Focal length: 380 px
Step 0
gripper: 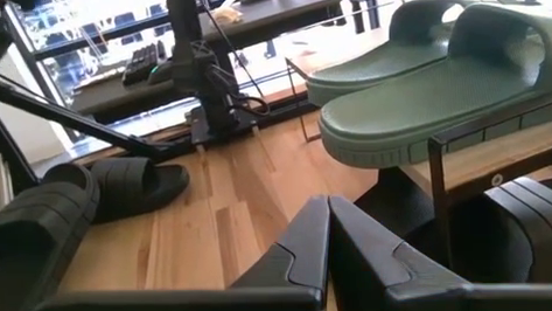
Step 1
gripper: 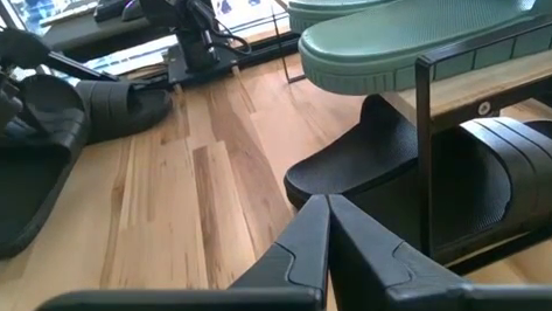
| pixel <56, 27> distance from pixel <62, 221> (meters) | 0.80 |
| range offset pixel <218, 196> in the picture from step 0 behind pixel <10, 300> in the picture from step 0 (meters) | 0.14 |
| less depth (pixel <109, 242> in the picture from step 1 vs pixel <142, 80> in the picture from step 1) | pixel <109, 242> in the picture from step 1 |
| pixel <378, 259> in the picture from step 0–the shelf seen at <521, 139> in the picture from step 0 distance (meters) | 0.21 |
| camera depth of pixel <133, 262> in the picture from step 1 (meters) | 0.36 |
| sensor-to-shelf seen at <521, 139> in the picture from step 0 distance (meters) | 0.23 |
